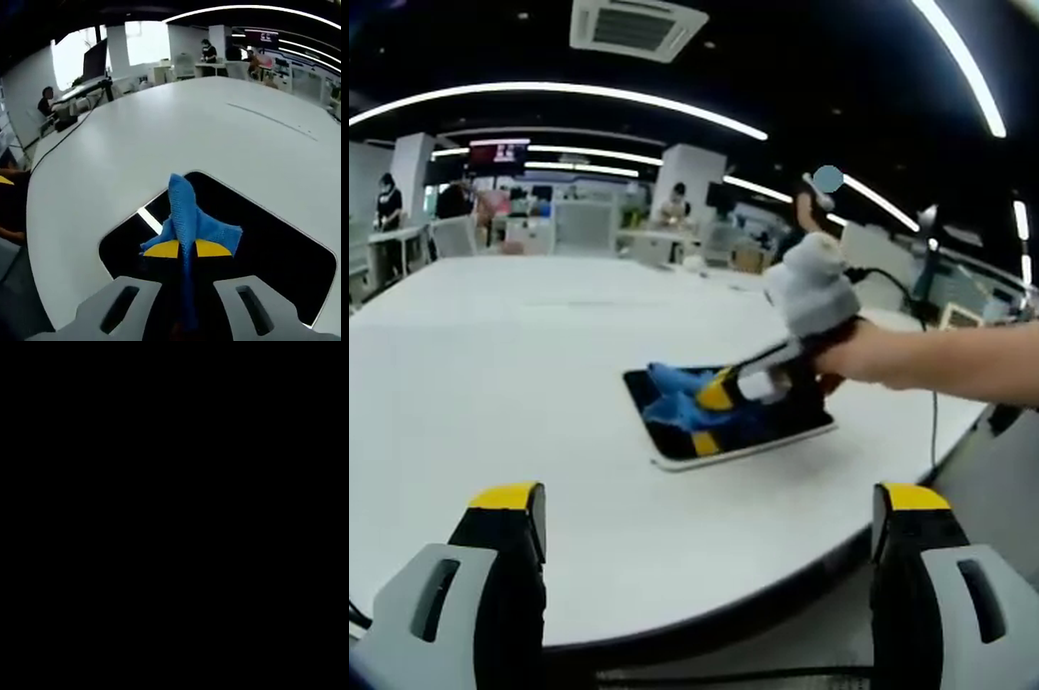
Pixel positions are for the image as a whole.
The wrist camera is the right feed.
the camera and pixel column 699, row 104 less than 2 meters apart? No
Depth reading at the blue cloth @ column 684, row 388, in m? 0.32 meters
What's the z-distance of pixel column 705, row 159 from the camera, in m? 4.77 meters
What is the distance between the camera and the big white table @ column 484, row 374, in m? 0.31 meters
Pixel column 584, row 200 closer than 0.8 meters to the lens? No
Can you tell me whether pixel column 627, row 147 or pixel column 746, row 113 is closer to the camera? Pixel column 746, row 113
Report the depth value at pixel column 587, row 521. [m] 0.18 meters
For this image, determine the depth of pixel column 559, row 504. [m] 0.19 meters
